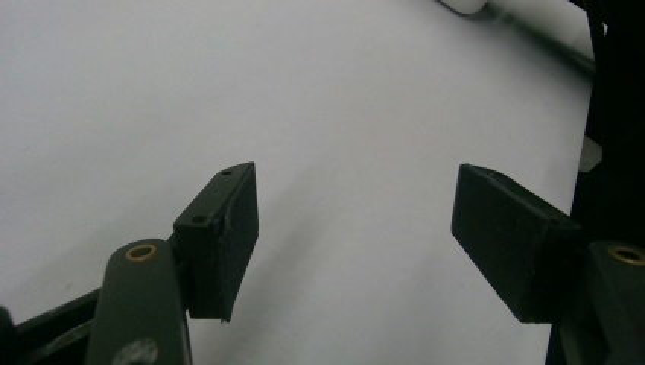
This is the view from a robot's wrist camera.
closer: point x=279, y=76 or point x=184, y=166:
point x=184, y=166
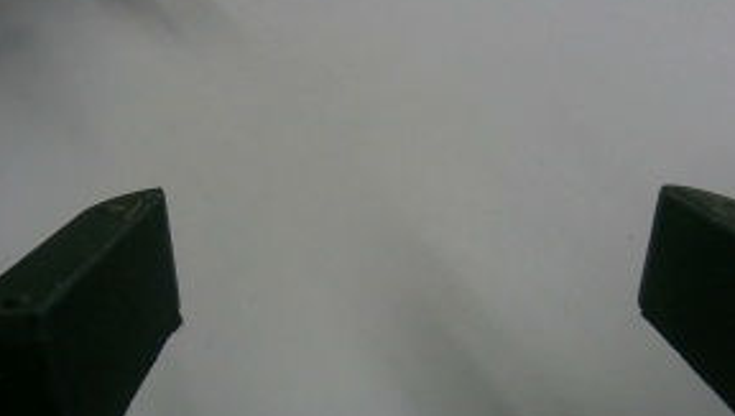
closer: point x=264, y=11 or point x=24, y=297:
point x=24, y=297
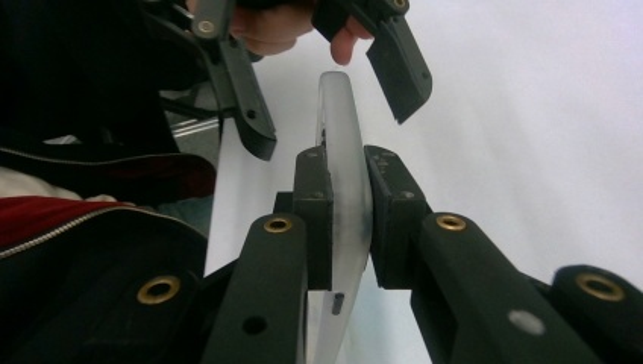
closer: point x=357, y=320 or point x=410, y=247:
point x=410, y=247
